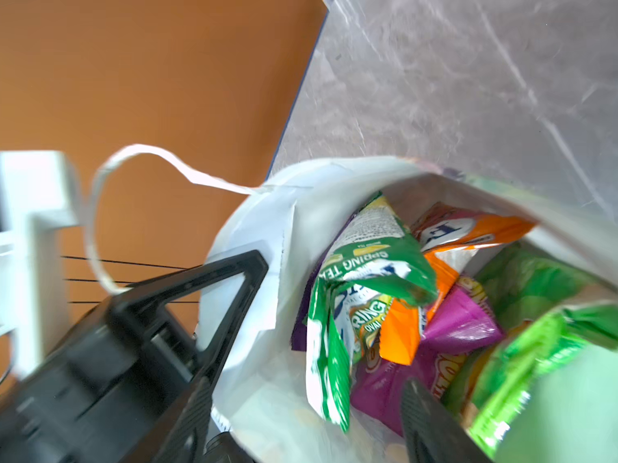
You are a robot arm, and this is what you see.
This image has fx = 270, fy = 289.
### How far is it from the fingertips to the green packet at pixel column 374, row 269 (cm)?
7.3

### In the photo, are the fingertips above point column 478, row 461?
yes

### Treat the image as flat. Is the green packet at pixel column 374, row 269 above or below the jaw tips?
above

